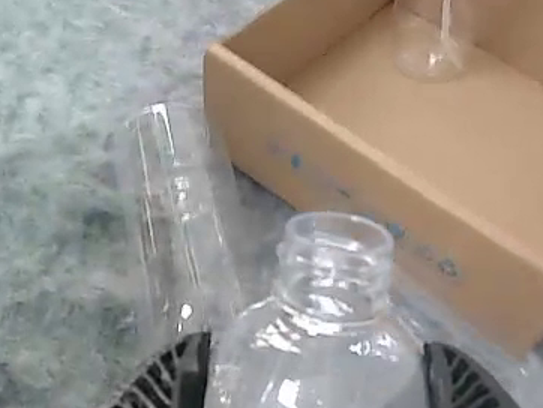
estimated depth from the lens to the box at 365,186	11.1 in.
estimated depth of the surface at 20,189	12.3 in.
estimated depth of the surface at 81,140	13.2 in.
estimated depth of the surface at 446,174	14.0 in.
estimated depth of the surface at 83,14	15.9 in.
